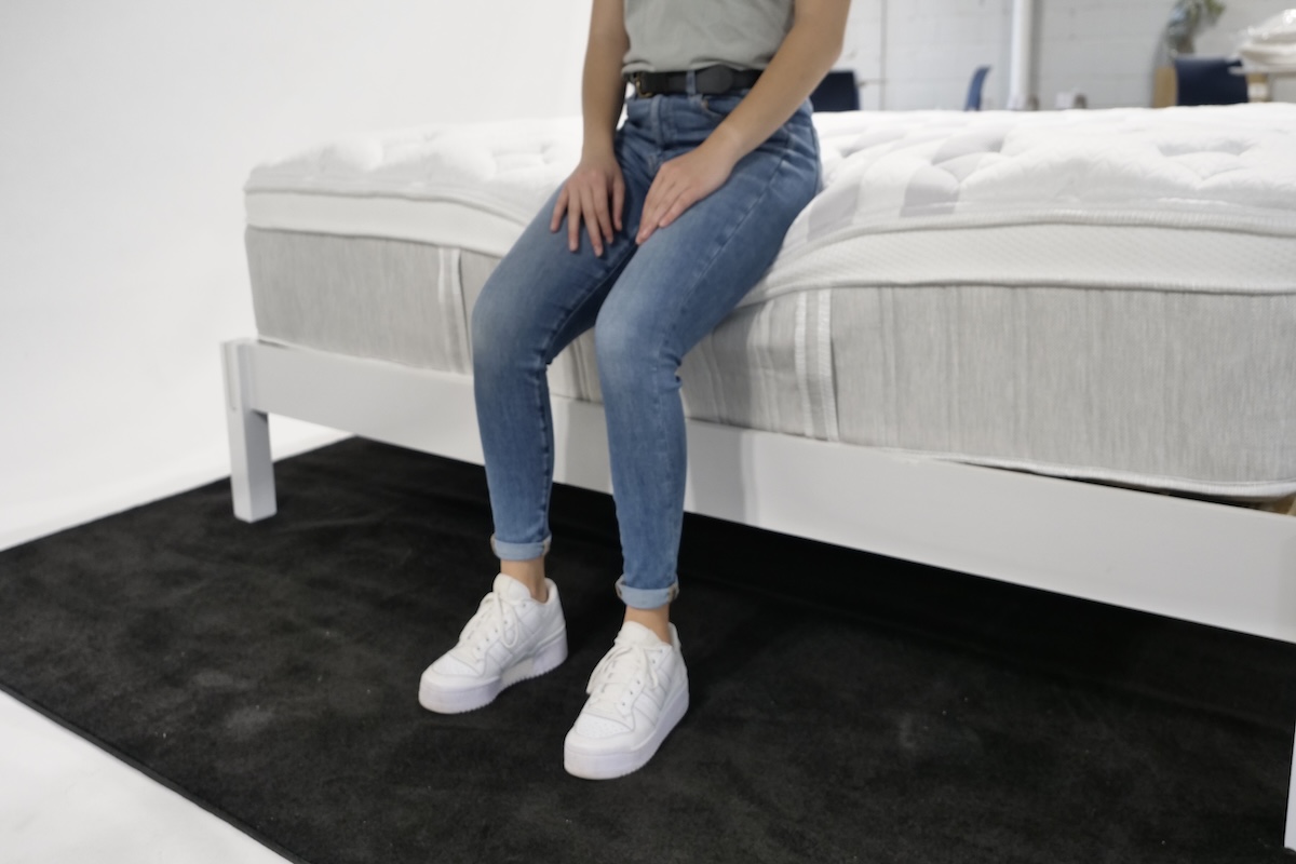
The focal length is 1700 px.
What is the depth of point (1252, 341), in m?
2.060
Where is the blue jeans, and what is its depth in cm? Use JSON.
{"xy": [628, 331], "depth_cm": 224.9}
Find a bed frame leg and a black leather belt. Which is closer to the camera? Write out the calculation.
Bed frame leg: pixel (246, 441), depth ≈ 319.7 cm
Black leather belt: pixel (701, 79), depth ≈ 238.2 cm
Depths: 238.2 < 319.7
Answer: black leather belt
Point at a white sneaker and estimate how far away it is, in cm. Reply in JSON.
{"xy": [629, 705], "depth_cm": 226.9}
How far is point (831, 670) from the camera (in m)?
2.538
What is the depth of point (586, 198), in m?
2.387
